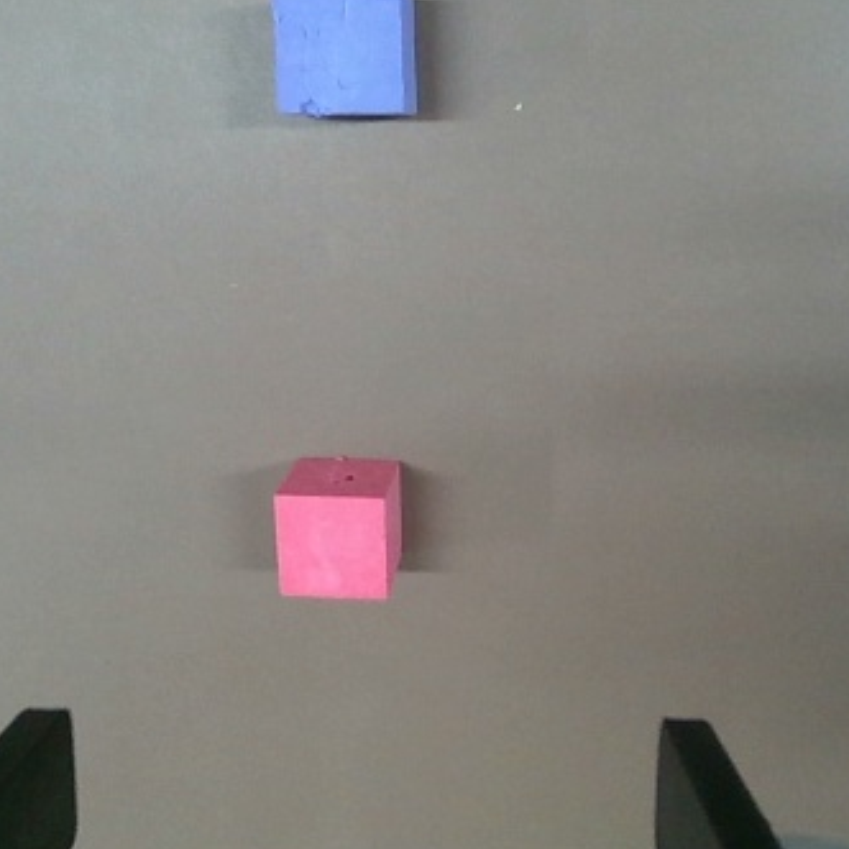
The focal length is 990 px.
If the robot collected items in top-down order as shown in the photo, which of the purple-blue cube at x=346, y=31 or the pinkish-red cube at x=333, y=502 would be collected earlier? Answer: the purple-blue cube
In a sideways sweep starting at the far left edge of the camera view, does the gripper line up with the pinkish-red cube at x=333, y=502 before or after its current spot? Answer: before
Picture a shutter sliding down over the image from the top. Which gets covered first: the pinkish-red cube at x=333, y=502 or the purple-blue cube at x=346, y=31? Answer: the purple-blue cube
